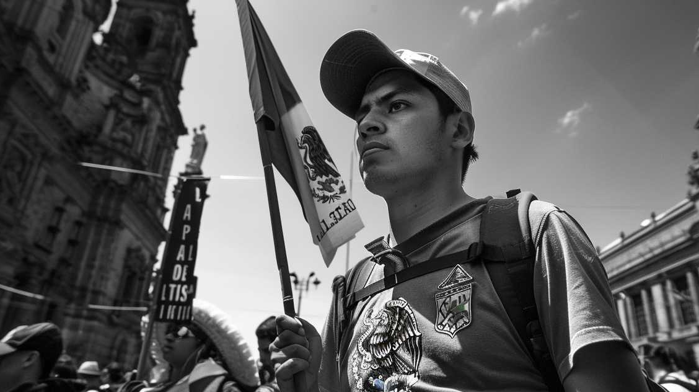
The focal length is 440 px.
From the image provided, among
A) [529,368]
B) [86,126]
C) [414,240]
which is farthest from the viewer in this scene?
[86,126]

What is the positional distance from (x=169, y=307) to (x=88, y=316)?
20367 mm

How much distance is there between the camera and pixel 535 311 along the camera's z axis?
1.06m

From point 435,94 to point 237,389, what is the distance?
2694 mm

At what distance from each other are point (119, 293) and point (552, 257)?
102ft

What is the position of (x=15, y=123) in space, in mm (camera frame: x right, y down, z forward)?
(-13039, -2816, 18142)

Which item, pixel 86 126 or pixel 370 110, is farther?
pixel 86 126

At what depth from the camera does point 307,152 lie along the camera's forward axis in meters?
1.96

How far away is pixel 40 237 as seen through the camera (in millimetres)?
21527

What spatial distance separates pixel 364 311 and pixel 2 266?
2141 cm

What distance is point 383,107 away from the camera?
1.67 m

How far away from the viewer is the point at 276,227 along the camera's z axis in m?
1.63

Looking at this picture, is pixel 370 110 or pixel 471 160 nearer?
pixel 370 110

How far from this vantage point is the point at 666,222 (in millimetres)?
31697

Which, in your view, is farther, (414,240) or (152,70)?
(152,70)

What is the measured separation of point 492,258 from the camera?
1160mm

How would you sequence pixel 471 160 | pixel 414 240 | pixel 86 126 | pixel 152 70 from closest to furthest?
1. pixel 414 240
2. pixel 471 160
3. pixel 86 126
4. pixel 152 70

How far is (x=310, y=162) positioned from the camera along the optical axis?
1.95 m

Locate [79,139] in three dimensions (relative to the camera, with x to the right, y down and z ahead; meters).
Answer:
(-13.89, -2.91, 23.65)

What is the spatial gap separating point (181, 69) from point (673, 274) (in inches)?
1551

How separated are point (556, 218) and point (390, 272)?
57cm

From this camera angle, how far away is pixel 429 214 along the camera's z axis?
158 centimetres

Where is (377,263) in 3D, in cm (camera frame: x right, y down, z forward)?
(11, 26, 167)
